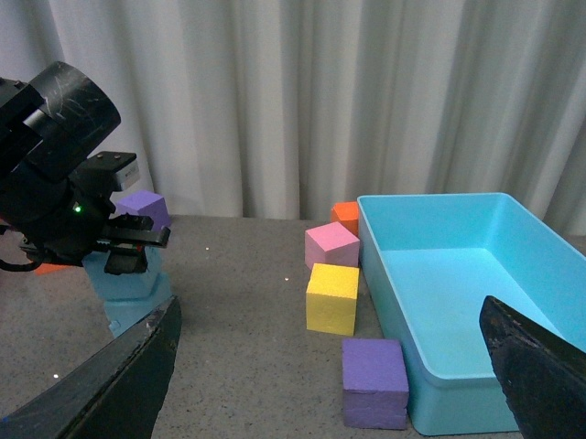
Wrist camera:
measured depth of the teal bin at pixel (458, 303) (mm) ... 500
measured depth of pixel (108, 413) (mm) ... 67
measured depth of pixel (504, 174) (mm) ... 667
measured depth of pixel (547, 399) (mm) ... 77
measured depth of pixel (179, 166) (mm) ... 682
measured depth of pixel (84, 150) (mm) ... 273
